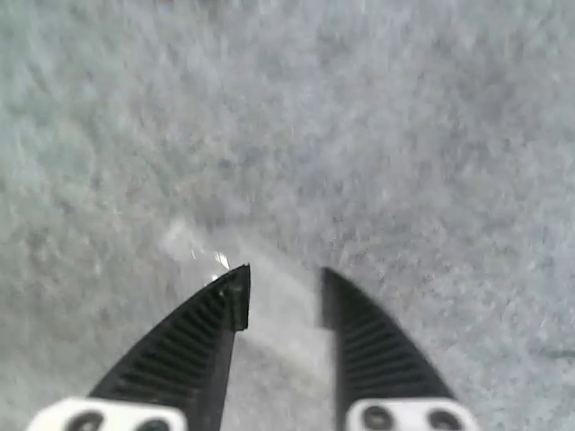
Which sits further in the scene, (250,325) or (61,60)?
(250,325)

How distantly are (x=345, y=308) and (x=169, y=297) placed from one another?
11.6 cm

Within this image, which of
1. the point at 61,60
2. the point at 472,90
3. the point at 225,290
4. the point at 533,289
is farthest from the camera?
the point at 533,289

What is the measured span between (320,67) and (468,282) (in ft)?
0.48

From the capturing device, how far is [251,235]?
197 mm

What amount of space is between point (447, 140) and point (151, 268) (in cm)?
15.5

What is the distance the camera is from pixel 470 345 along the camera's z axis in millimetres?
249

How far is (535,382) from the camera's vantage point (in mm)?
273

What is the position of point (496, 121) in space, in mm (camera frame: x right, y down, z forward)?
(97, -46, 197)

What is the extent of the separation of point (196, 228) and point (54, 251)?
2.46 inches

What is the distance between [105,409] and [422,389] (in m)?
0.06

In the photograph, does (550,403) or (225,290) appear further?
(550,403)

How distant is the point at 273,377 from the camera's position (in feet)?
0.76

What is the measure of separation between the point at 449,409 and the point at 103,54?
0.544ft

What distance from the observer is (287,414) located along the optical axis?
9.67 inches

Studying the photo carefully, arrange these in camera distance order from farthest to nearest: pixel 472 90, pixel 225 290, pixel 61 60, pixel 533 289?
pixel 533 289, pixel 472 90, pixel 61 60, pixel 225 290

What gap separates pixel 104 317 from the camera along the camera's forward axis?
0.20 m

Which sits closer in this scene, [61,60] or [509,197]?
[61,60]

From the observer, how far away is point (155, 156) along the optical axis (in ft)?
0.58

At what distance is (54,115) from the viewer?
163mm

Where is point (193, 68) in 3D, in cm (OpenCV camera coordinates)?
(-4.2, -6.0, 16.6)

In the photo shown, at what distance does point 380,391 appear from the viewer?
0.277 feet

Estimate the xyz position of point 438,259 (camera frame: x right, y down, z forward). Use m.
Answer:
(0.078, 0.024, 0.221)
